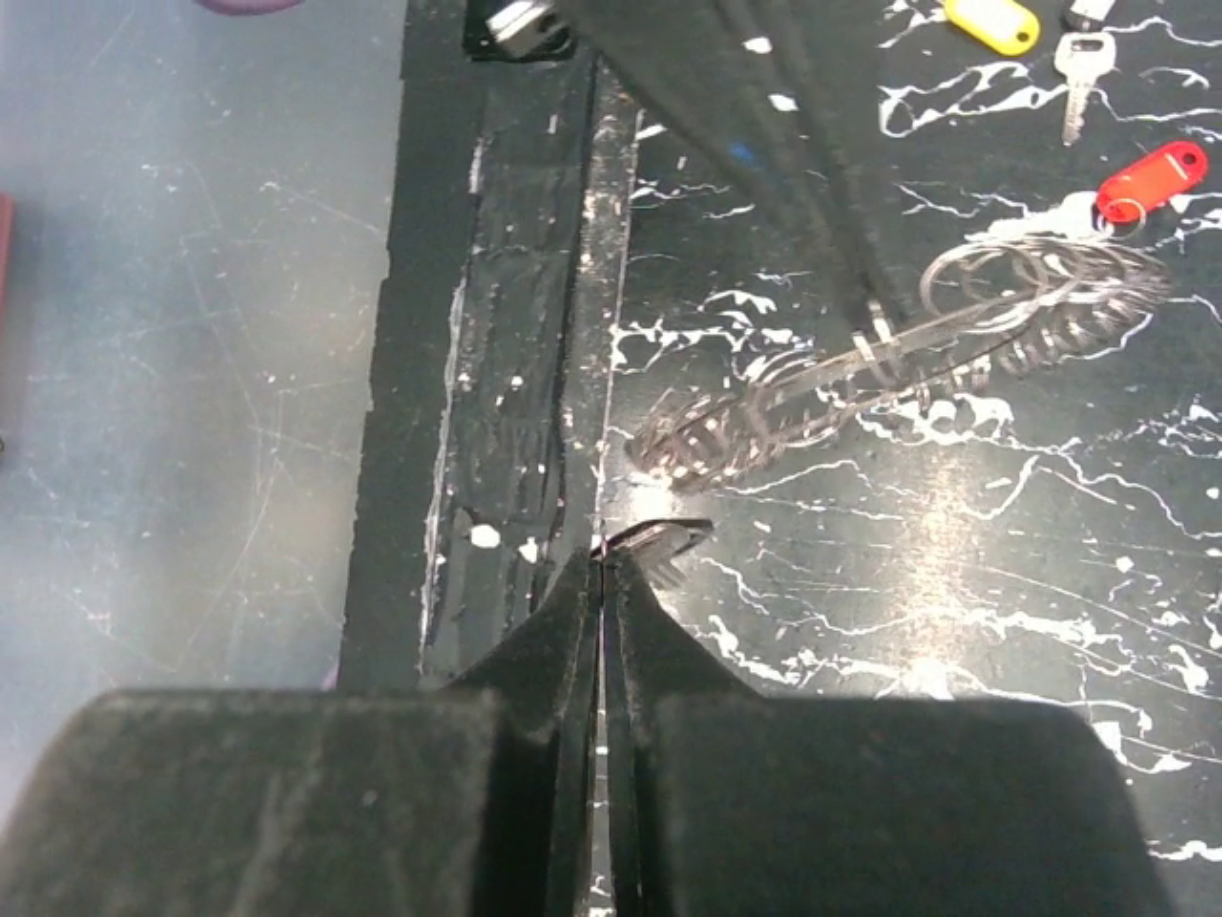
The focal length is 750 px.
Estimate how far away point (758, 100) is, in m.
0.111
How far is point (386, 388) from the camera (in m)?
0.452
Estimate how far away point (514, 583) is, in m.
0.430
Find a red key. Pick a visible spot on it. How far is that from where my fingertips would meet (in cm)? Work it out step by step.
Where the fingertips would meet: at (604, 565), depth ≈ 14.9 cm
Red key: at (1138, 190), depth ≈ 34.4 cm
Forward = object depth - fingertip depth = 34.4 - 14.9 = 19.5 cm
Right of the fingertips ≈ 24.7 cm
Down from the fingertips ≈ -14.8 cm
Distance = sqrt(forward^2 + right^2 + down^2) = sqrt(19.5^2 + 24.7^2 + (-14.8)^2) = 34.8 cm
